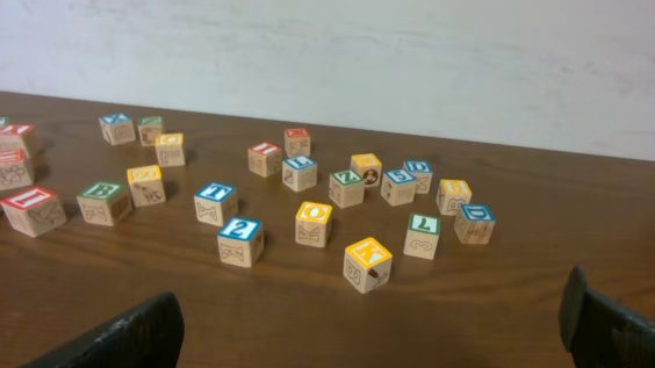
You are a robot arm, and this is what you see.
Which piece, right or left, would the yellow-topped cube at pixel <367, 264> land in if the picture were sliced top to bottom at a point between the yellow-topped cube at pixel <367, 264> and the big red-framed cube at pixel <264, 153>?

right

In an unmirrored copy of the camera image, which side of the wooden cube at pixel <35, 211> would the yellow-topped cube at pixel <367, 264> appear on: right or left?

right

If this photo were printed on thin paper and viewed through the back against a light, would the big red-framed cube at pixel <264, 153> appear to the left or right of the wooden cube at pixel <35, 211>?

left

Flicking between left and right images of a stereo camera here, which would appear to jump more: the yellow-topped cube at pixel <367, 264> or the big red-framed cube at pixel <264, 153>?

the yellow-topped cube

